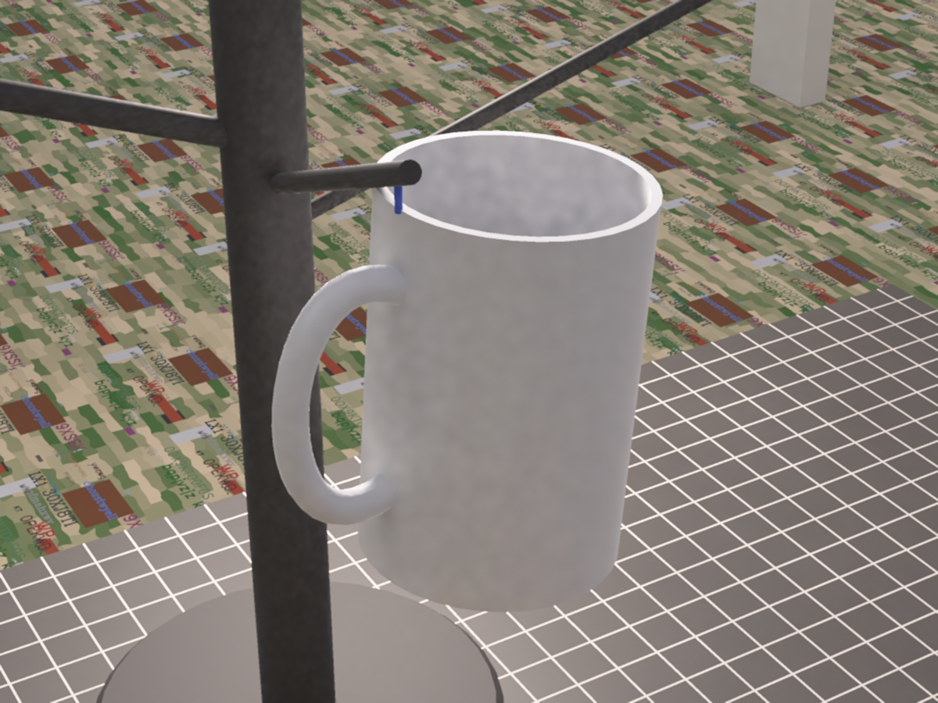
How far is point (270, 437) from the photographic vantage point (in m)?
0.600

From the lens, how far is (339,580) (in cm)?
76.5

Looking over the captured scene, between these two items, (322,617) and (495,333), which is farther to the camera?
(322,617)

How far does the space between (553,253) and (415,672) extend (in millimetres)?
285

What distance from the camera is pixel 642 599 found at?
754mm

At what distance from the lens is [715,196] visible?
270.9 cm

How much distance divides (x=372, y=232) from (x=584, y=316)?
0.210 ft

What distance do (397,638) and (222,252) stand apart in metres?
1.883

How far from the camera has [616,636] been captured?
0.733 meters

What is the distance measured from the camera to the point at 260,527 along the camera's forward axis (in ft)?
2.040

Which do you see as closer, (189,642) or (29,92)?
(29,92)

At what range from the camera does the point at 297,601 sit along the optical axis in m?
0.635

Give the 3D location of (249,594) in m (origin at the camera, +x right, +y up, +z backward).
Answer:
(-0.091, -0.101, -0.734)

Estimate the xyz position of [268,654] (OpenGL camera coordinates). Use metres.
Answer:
(-0.073, -0.111, -0.651)

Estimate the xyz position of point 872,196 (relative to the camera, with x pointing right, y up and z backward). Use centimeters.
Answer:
(61.5, 23.7, -270.9)

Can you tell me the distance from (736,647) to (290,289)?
0.876ft

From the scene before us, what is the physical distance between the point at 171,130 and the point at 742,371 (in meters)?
0.449

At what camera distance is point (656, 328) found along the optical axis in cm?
235.6

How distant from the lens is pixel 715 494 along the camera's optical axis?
2.694 feet

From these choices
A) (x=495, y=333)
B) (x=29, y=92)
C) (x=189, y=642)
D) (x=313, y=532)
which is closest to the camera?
(x=495, y=333)

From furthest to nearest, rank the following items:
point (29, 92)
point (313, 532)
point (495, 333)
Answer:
1. point (313, 532)
2. point (29, 92)
3. point (495, 333)

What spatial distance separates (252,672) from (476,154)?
0.872 ft
